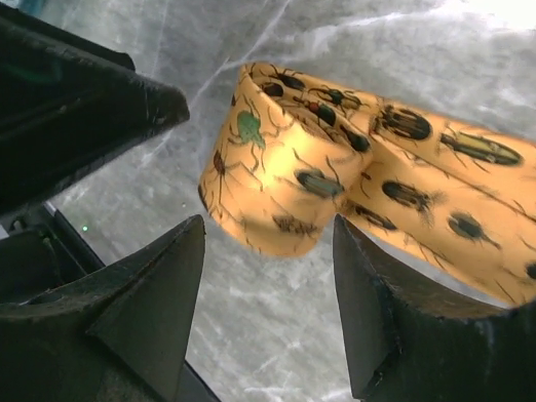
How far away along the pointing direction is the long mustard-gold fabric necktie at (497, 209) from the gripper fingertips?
1.6cm
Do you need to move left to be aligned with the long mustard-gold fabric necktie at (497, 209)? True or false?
false
